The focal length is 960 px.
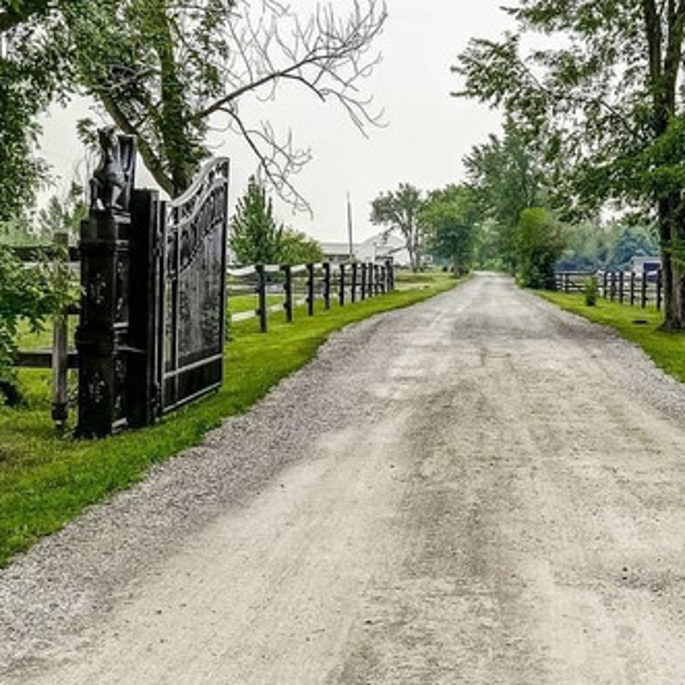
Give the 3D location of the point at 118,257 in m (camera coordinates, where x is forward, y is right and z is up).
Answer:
(8.35, -1.85, 0.72)

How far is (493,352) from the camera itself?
13.8m

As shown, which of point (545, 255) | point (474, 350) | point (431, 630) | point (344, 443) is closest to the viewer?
point (431, 630)

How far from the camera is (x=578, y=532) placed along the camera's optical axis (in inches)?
201

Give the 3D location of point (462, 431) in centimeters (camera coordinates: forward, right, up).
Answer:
(796, 100, -73)

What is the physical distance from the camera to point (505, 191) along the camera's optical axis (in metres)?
68.9

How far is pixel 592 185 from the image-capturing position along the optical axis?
18511 millimetres

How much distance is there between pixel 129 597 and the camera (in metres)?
4.51

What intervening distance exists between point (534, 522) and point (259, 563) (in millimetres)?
1535

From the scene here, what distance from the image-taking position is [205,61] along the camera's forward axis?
435 inches

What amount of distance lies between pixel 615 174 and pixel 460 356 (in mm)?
7052

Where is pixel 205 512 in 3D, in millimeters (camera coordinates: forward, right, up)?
(5900, -786, -992)

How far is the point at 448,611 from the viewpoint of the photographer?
4.09 metres

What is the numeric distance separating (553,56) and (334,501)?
52.5 ft

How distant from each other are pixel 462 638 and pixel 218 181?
756 cm

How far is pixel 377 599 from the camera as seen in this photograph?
169 inches

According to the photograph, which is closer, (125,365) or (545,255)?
(125,365)

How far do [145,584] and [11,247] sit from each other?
14.2ft

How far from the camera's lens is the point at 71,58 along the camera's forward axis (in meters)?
7.79

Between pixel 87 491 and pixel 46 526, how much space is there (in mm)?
745

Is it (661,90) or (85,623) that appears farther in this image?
(661,90)

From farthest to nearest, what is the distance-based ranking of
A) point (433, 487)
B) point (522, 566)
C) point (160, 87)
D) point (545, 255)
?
point (545, 255) → point (160, 87) → point (433, 487) → point (522, 566)

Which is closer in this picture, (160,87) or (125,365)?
(125,365)
